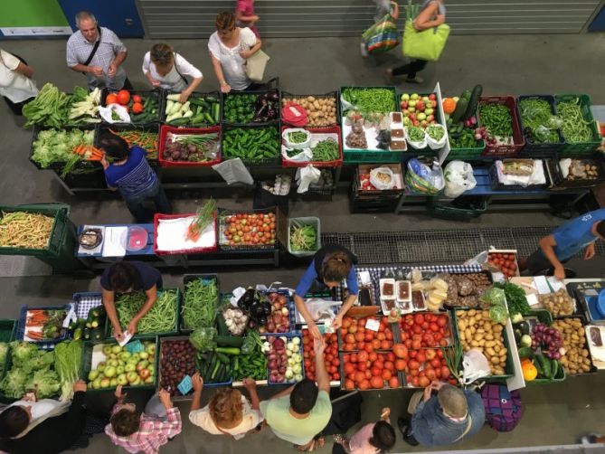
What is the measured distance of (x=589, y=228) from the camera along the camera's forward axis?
16.4 ft

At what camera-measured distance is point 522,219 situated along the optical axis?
280 inches

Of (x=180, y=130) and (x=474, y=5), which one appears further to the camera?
(x=474, y=5)

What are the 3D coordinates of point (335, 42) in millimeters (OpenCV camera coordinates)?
(699, -3845, 8648)

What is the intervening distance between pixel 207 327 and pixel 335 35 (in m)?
6.68

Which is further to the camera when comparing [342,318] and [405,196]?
[405,196]

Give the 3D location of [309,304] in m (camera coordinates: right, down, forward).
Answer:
(0.09, 0.98, 5.22)

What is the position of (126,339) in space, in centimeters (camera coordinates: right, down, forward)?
(-209, 134, 491)

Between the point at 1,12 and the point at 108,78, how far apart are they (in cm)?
344

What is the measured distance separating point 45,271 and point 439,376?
19.6 ft

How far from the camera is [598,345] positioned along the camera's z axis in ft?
16.8

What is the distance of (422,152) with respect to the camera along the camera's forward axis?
6.43 m

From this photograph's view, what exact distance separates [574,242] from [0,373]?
705cm

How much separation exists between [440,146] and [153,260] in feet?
15.4

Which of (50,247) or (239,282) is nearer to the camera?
(50,247)

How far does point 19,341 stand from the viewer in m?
4.86

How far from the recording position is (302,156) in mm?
6203

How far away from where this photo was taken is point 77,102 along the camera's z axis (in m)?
6.36

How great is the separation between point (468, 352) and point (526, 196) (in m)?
3.29

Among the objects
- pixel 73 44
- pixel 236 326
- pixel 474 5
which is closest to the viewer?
pixel 236 326

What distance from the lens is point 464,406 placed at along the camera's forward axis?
3.84m

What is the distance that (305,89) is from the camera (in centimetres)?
815

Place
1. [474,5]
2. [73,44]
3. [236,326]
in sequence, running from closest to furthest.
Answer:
[236,326] < [73,44] < [474,5]
